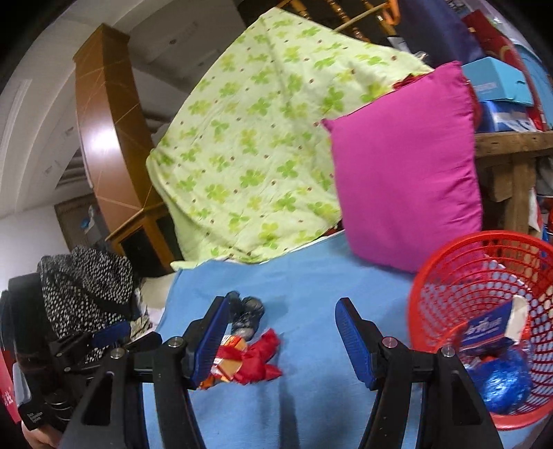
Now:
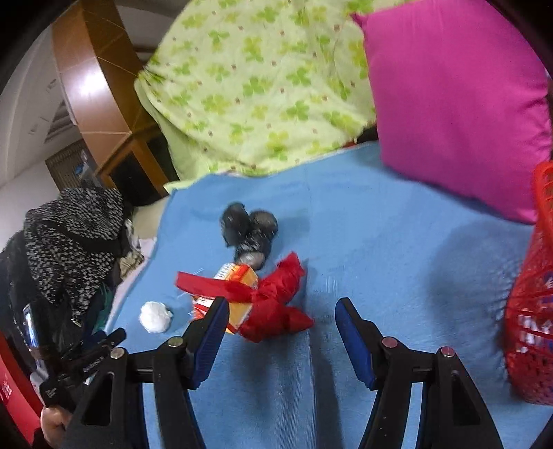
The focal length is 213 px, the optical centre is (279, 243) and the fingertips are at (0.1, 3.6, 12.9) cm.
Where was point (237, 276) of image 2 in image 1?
[233, 343]
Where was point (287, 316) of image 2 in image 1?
[265, 370]
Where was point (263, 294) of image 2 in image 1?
[249, 354]
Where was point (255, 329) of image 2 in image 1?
[243, 378]
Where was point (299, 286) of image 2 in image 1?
[275, 351]
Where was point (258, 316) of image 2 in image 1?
[245, 369]
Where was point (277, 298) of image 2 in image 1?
[259, 357]
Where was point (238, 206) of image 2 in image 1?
[234, 294]
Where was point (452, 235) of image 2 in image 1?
[394, 308]
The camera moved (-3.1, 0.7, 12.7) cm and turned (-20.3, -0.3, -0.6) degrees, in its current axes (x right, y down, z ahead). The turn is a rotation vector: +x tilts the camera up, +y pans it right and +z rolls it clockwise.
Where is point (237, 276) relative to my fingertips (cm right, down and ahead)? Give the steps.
Match in image 1: (233, 343)
Lens distortion: too large to triangulate
Depth by eye ≈ 25.7 cm
Right of the camera = (x - centre x) * depth / focal length = (237 - 279) * 25.7 / 213 = -5.1 cm
Down from the camera = (y - centre y) * depth / focal length = (276 - 243) * 25.7 / 213 = 4.0 cm
From the fingertips = (right, down, depth) - fingertips = (-5.1, 4.0, 25.7) - (0.1, 3.6, 12.9) = (-5.2, 0.4, 12.8) cm
Would closing now pinch that exact spot? no
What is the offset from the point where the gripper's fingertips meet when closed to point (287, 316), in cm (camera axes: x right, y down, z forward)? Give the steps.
Match in image 1: (265, 370)
Lens distortion: too large to triangulate
Depth by eye ≈ 21.4 cm
Right of the camera ≈ 0.8 cm
Down from the camera ≈ 7.6 cm
From the fingertips = (right, down, depth) - fingertips = (0.8, 7.6, 21.4) - (0.1, 3.6, 12.9) = (0.7, 4.0, 8.5) cm
Would closing now pinch that exact spot? no
